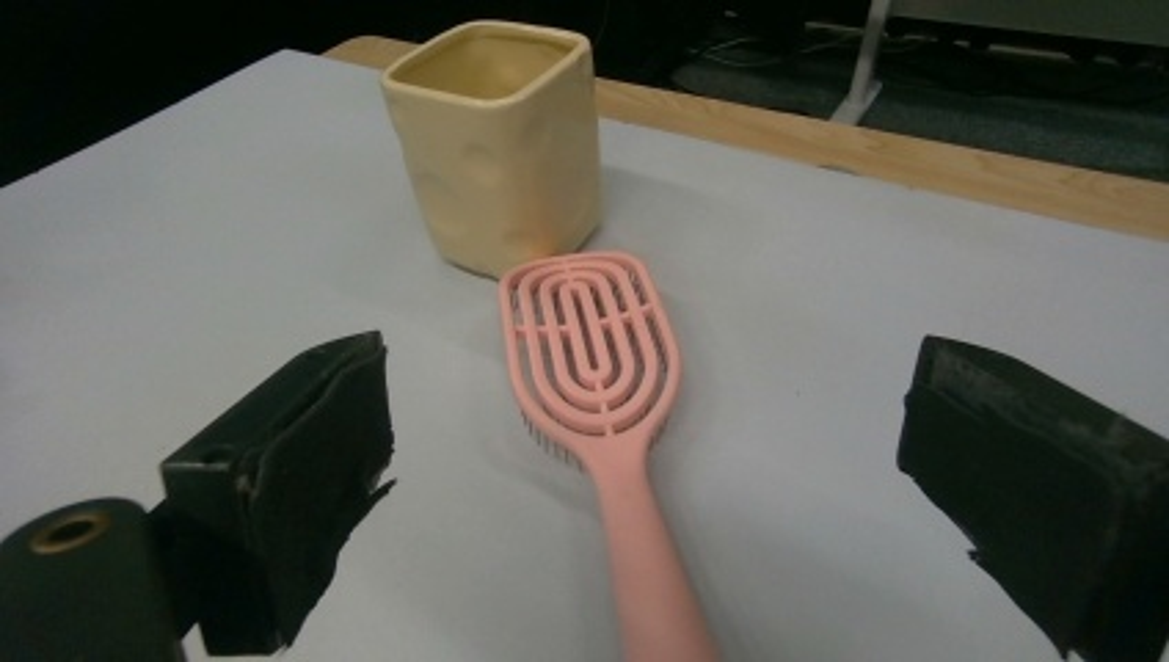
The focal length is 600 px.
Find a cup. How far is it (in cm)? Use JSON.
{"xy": [530, 142], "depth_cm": 26.7}
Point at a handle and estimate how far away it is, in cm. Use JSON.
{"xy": [660, 610], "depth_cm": 18.4}
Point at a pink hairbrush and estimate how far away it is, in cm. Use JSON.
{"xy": [594, 362], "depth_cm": 25.5}
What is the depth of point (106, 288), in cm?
36.5
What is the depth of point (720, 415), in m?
0.267
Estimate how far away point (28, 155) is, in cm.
54.3
